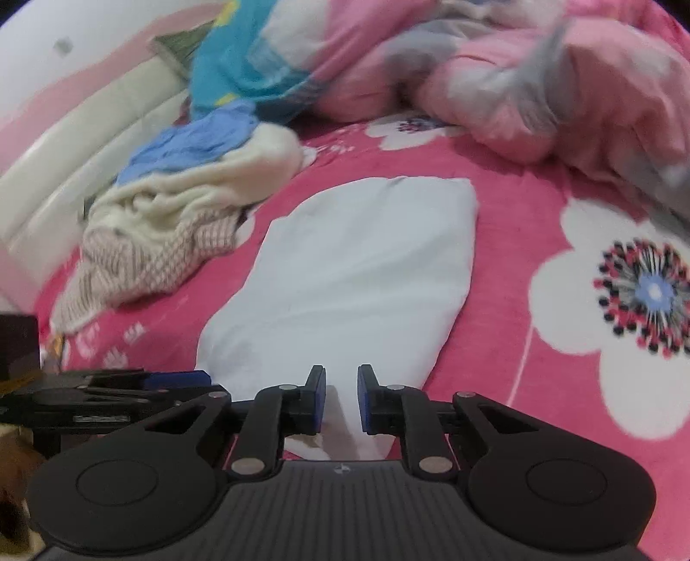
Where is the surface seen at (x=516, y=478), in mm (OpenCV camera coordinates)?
(34, 36, 49)

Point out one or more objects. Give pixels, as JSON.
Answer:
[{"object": "padded headboard", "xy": [65, 164]}]

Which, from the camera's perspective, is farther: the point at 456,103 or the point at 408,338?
the point at 456,103

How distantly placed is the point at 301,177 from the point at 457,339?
1.162 feet

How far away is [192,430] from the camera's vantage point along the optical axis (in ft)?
0.21

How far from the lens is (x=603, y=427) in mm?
144

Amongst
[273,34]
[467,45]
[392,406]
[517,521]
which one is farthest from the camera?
[273,34]

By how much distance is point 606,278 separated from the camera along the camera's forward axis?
0.674ft

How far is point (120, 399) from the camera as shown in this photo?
0.14 meters

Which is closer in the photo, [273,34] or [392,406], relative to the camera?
[392,406]

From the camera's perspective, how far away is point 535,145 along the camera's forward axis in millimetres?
278

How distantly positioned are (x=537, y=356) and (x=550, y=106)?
24.6cm

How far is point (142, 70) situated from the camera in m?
0.73

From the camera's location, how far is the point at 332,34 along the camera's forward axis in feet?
1.32

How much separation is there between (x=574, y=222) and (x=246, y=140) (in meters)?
0.46

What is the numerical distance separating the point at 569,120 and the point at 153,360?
1.737 feet

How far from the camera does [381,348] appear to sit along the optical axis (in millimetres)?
208

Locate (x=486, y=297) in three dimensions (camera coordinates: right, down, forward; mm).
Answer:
(118, 1, 244)
